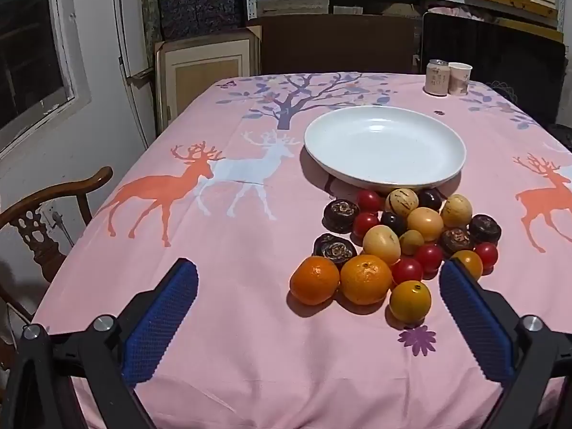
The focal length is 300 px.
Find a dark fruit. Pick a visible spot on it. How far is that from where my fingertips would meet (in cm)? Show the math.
Where the fingertips would meet: at (317, 256), depth ≈ 13.1 cm
Dark fruit: at (339, 215), depth ≈ 33.4 cm
Forward = object depth − fingertip depth = 33.4 − 13.1 = 20.3 cm
Right of the fingertips ≈ 2.5 cm
Down from the fingertips ≈ 0.6 cm
Total distance = √(forward² + right² + down²) = √(20.3² + 2.5² + 0.6²) = 20.5 cm
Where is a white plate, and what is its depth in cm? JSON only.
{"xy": [368, 146], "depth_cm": 48.7}
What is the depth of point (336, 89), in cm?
75.8
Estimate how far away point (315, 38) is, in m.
1.454
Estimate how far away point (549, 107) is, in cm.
142.8
